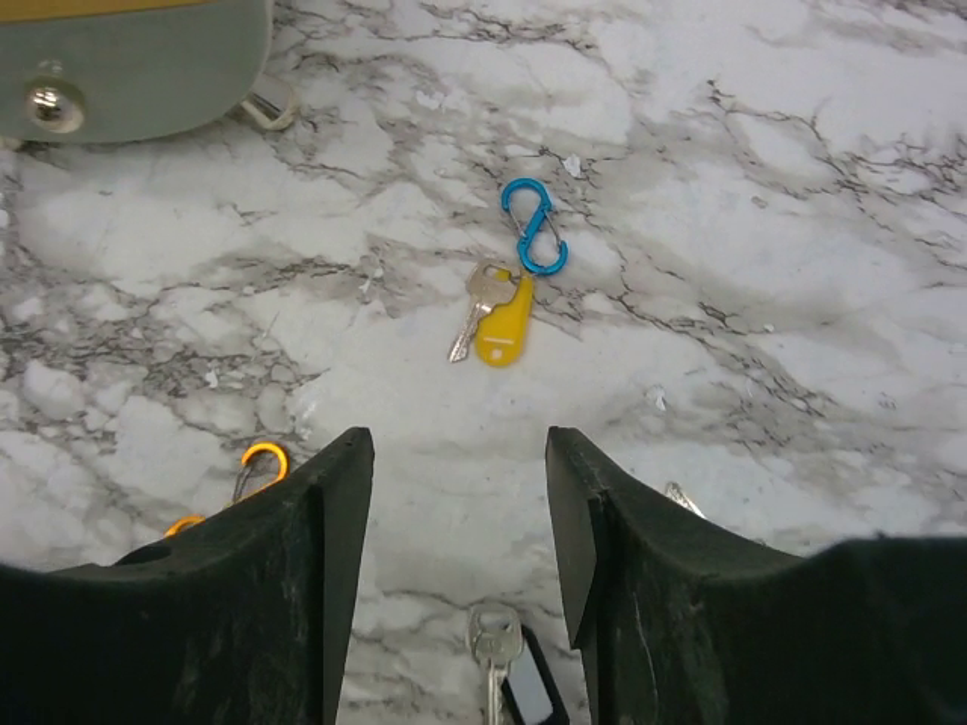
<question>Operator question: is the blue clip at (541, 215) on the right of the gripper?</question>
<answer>yes</answer>
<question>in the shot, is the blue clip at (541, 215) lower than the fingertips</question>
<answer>no</answer>
